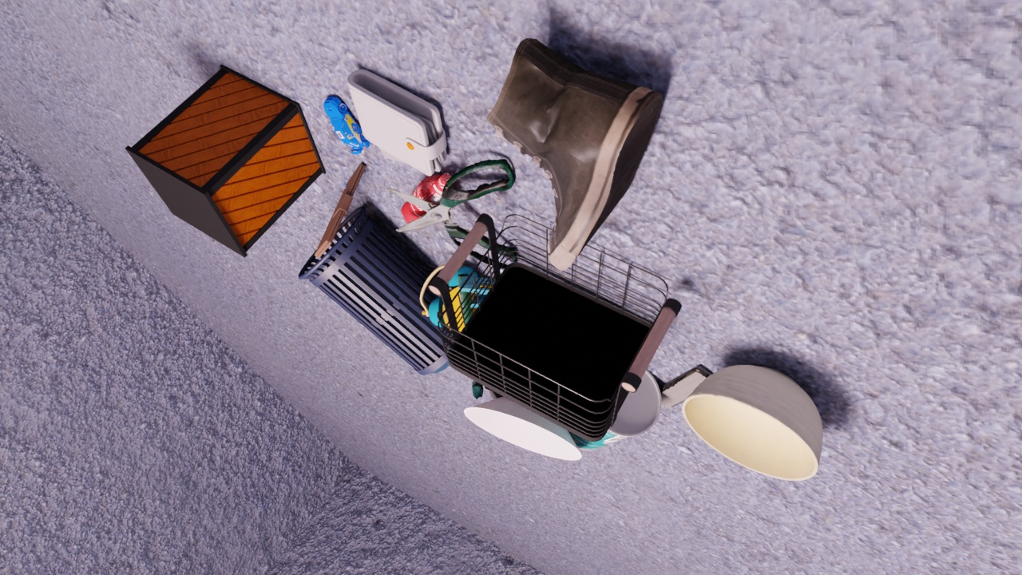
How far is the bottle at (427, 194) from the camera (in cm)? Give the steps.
Edge pixels: (444, 172), (407, 222)
True span across the line of sight ≈ 7.6 cm
Span in pixels = √((444 − 407)² + (222 − 172)²) = 62 px
Focal length ≈ 730 px
Depth = focal length × true span / span in pixels = 730 × 7.6 / 62 = 89.5 cm
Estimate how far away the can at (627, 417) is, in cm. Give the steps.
Edge pixels: (580, 448), (657, 381)
True span across the line of sight ≈ 14.0 cm
Span in pixels = √((657 − 580)² + (448 − 381)²) = 102 px
Depth = focal length × true span / span in pixels = 730 × 14.0 / 102 = 100.2 cm
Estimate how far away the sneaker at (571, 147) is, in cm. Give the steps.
Edge pixels: (634, 85), (554, 267)
True span across the line of sight ≈ 17.6 cm
Span in pixels = √((634 − 554)² + (267 − 85)²) = 199 px
Depth = focal length × true span / span in pixels = 730 × 17.6 / 199 = 64.6 cm
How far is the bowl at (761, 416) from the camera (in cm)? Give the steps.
Edge pixels: (686, 422), (822, 422)
True span across the line of sight ≈ 14.7 cm
Span in pixels = 822 − 686 = 136 px
Depth = focal length × true span / span in pixels = 730 × 14.7 / 136 = 78.9 cm
